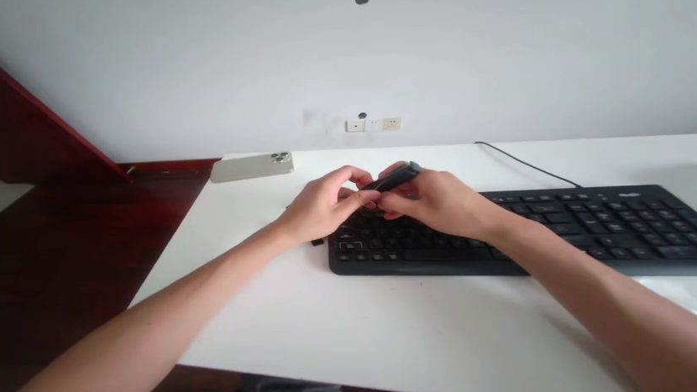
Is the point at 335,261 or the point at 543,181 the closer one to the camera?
the point at 335,261

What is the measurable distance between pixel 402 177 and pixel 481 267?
161 mm

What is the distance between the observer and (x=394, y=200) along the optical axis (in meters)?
0.294

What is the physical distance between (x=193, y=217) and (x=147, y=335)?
0.753 feet

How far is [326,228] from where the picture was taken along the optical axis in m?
0.294

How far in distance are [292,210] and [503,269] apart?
250 mm

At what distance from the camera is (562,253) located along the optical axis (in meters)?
0.243

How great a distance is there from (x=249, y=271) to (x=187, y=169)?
6.281 feet

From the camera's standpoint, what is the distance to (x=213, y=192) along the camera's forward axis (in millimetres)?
437

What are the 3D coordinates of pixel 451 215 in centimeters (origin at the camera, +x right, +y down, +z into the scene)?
(9.6, 2.4, 27.1)

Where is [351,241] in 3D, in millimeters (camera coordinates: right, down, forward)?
(2, 78, 348)

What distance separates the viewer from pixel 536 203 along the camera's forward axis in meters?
0.386

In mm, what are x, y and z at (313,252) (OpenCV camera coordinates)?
(-47, 98, 343)

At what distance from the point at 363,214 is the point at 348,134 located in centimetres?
112.2

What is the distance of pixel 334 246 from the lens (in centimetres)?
34.4

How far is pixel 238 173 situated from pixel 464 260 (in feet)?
1.319

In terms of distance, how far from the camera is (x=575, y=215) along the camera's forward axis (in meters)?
0.370

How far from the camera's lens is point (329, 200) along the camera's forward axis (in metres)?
0.295

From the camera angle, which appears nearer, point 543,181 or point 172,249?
point 172,249

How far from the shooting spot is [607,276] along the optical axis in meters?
0.238
